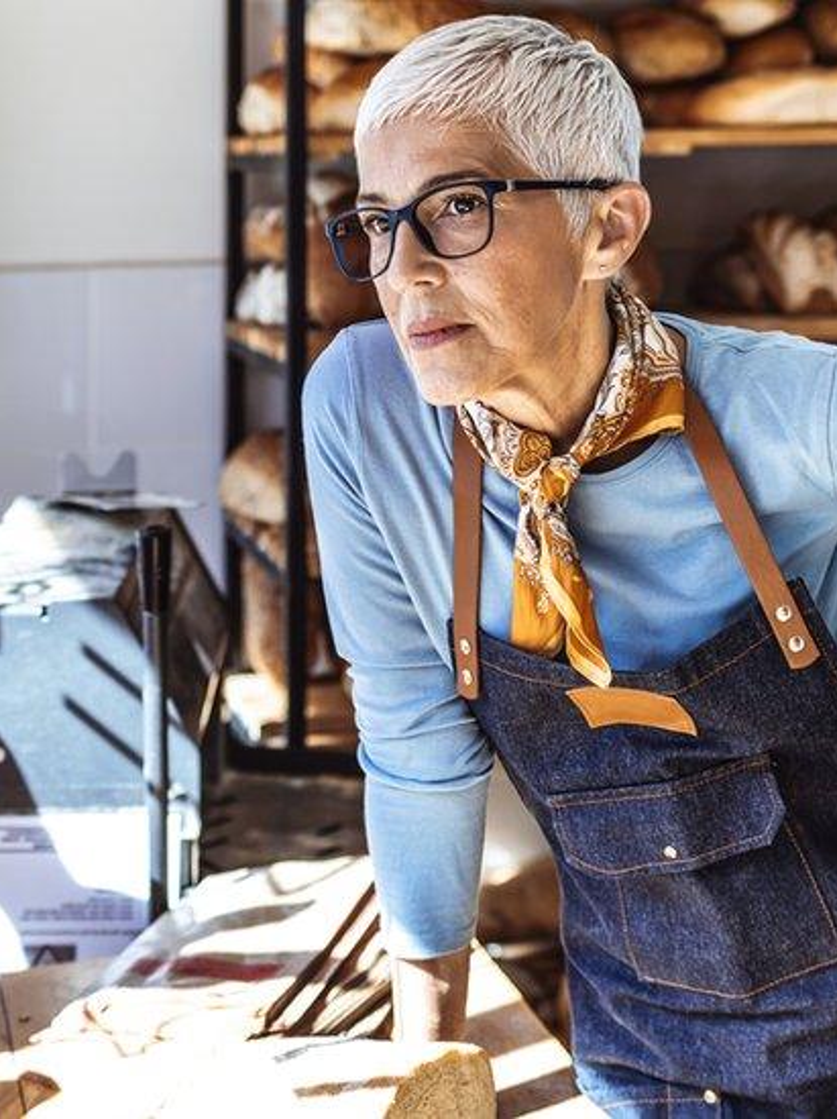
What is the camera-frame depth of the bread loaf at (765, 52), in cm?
321.7
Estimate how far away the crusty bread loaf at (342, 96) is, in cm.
300.4
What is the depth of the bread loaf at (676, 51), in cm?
318.2
